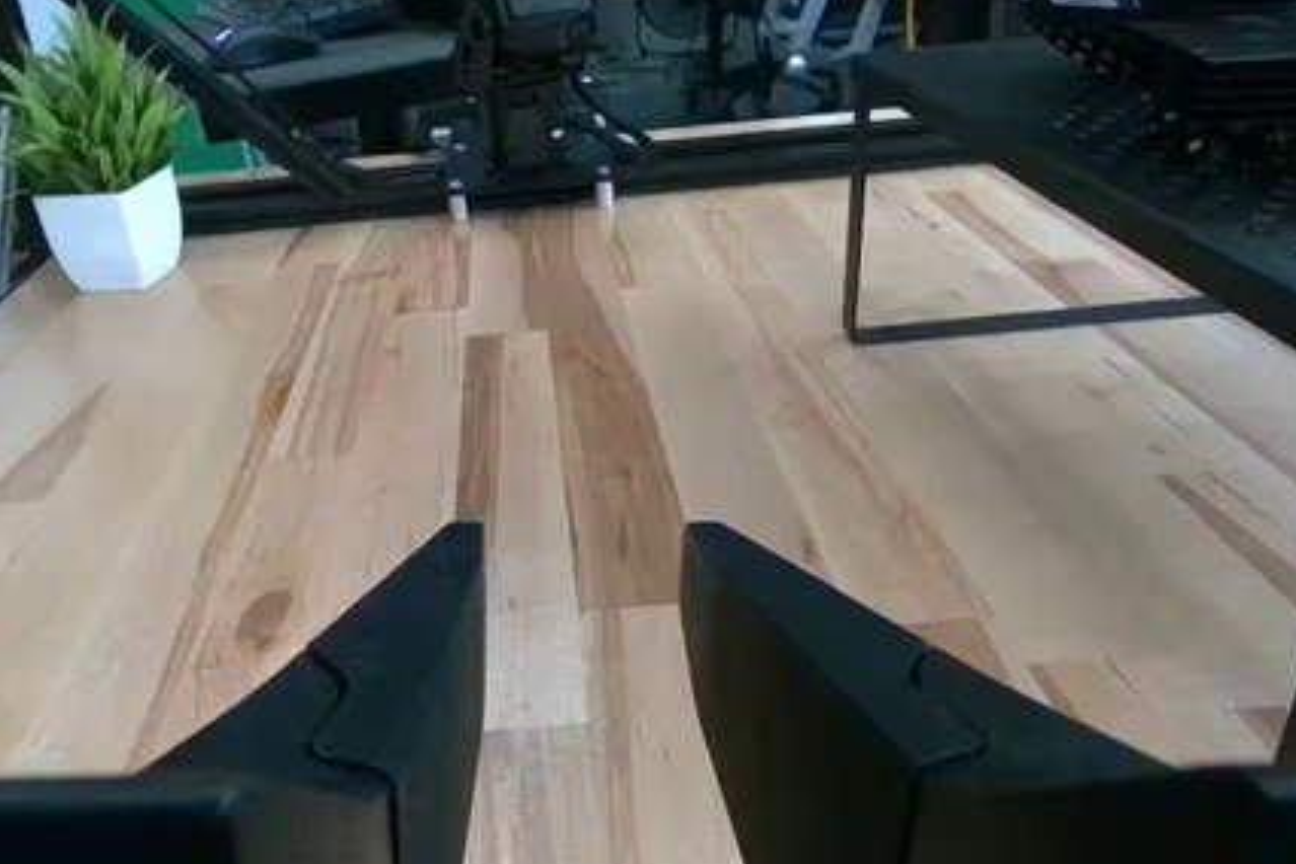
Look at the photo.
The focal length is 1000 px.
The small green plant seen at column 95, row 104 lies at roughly 0.58 m from the camera.
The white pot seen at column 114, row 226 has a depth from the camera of 0.62 m.
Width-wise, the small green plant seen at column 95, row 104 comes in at 0.10 m.
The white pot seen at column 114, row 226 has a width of 0.08 m.
